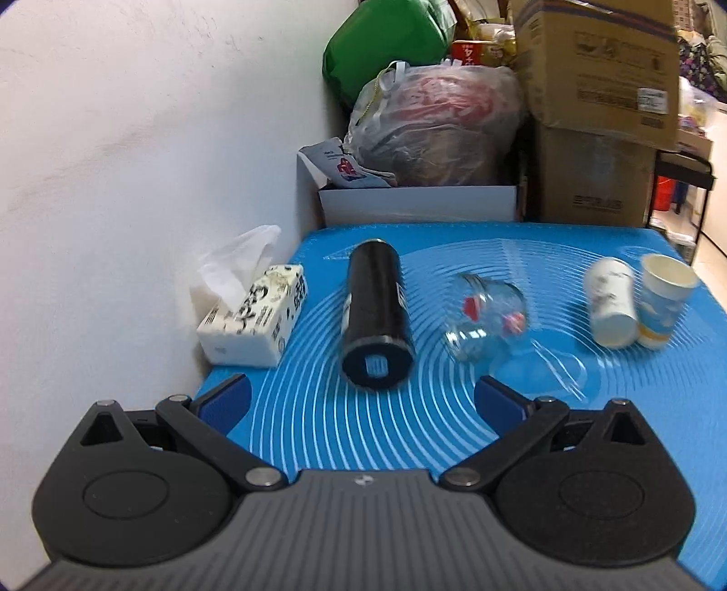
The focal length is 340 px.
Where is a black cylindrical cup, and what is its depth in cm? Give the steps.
Position in the image: (377, 318)
Edges: (344, 313), (407, 315)
Span in the image = sqrt((407 - 344)^2 + (315 - 313)^2) = 63 px
Actual span: about 5.9 cm
Depth = focal length * actual span / span in the image = 340 * 5.9 / 63 = 31.8 cm
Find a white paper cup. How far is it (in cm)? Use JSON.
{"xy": [611, 303], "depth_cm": 27.4}
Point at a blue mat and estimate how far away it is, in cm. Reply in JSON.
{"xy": [318, 432], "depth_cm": 27.6}
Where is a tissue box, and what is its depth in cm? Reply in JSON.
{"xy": [255, 318], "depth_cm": 33.2}
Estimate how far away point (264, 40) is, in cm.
43.2
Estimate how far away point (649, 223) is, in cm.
54.8
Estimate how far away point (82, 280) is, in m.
0.212
